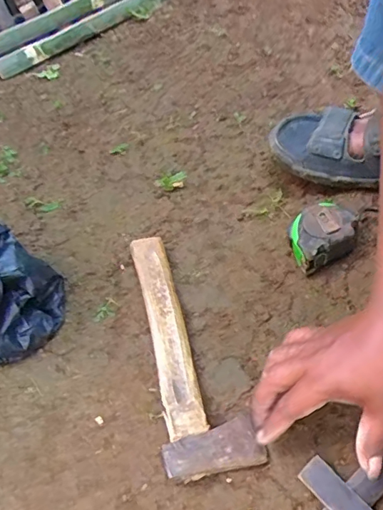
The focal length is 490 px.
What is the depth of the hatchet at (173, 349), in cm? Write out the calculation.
Edges: (159, 237), (215, 473)
True size ≈ 24.9 cm
Size in pixels = √((215 - 159)² + (473 - 237)²) = 243 px
Distance from the camera = focal length × true size / size in pixels = 490 × 24.9 / 243 = 50.2 cm
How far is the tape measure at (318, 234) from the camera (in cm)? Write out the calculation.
Edges: (291, 252), (357, 215)
True size ≈ 8.6 cm
Size in pixels = √((357 - 291)² + (252 - 215)²) = 76 px
Distance from the camera = focal length × true size / size in pixels = 490 × 8.6 / 76 = 55.4 cm
